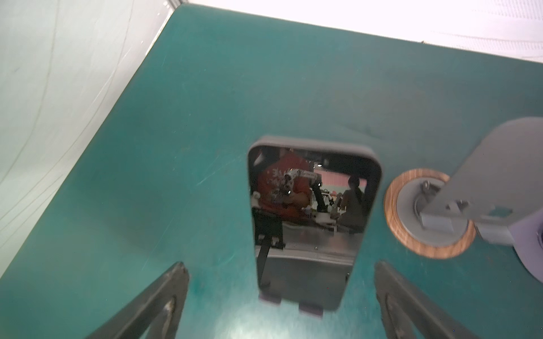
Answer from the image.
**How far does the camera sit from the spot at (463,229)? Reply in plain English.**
Roughly 211 mm from the viewpoint.

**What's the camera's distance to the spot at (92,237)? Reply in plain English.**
Close to 294 mm.

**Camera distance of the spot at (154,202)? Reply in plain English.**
Around 294 mm.

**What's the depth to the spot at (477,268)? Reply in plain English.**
Roughly 203 mm from the viewpoint.

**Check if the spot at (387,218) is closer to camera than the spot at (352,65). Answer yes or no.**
yes

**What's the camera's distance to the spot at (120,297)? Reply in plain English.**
Somewhere near 259 mm.

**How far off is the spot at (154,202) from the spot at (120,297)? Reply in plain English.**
Roughly 122 mm in a straight line.

